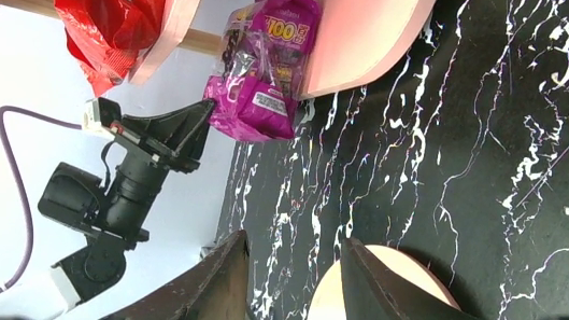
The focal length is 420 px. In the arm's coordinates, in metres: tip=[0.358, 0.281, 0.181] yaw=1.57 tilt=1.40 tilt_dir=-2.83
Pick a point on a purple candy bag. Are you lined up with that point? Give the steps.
Purple candy bag: at (255, 82)
Where the gripper would land if it went straight down: (566, 272)
Error right in the picture ≈ -0.225 m
Error up in the picture ≈ 0.224 m
Picture right, in the arm's axes = (cos(yaw), sin(yaw)) = (cos(1.57), sin(1.57)) = (0.001, 1.000)
Picture up, in the arm's axes = (-sin(yaw), cos(yaw)) = (-1.000, 0.001)
Move = error right × picture right + error up × picture up = -0.225 × (0.001, 1.000) + 0.224 × (-1.000, 0.001) = (-0.224, -0.225) m
New position = tip + move = (0.358, 0.281) + (-0.224, -0.225) = (0.134, 0.056) m
Distance to move = √((-0.224)² + (-0.225)²) = 0.317 m
Lined up (within 0.02 m)? 0.317 ≥ 0.02, so no
